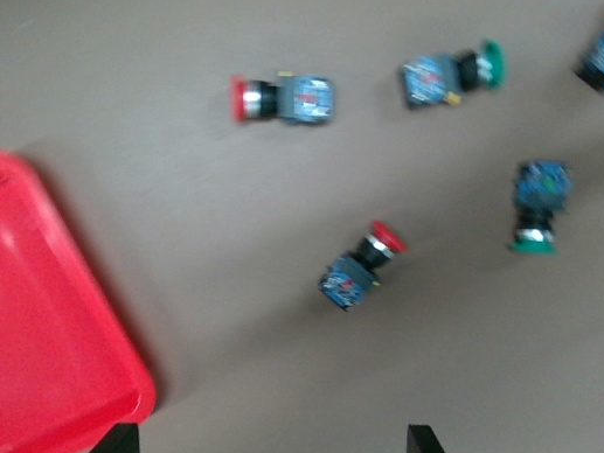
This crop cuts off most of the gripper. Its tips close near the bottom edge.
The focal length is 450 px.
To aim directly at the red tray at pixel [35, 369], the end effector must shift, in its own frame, down.
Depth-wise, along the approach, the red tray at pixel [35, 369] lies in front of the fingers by 0.249 meters.
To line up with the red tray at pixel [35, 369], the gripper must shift left.
